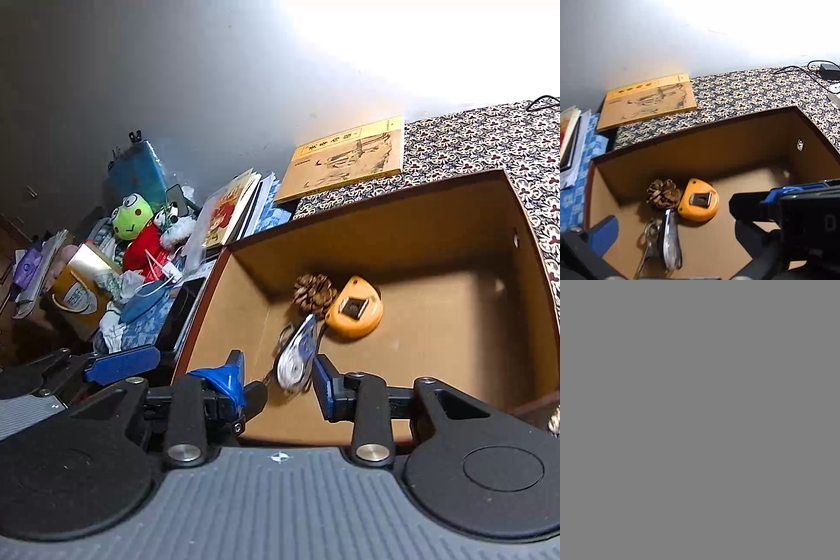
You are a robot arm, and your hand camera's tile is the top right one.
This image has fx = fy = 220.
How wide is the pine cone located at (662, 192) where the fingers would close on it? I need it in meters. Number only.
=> 0.051
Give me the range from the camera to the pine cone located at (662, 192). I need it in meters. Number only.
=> 0.310
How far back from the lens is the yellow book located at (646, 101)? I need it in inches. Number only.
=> 20.7
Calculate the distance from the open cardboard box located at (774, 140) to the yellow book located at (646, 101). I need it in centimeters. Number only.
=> 33.3
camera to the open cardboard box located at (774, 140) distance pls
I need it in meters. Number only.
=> 0.322
